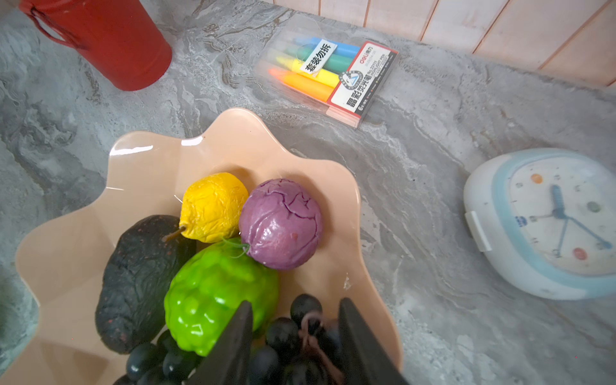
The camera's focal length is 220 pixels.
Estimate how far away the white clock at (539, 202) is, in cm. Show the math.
Real size ≈ 10.2 cm
Edges: (539, 148), (539, 296)
Apparent size = 296 − 148 = 148 px
Distance from the camera = focal length × real size ÷ apparent size = 220 × 10.2 ÷ 148 = 15.2 cm
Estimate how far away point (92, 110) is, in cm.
28.4
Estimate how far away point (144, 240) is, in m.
0.150
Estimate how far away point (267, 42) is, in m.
0.287
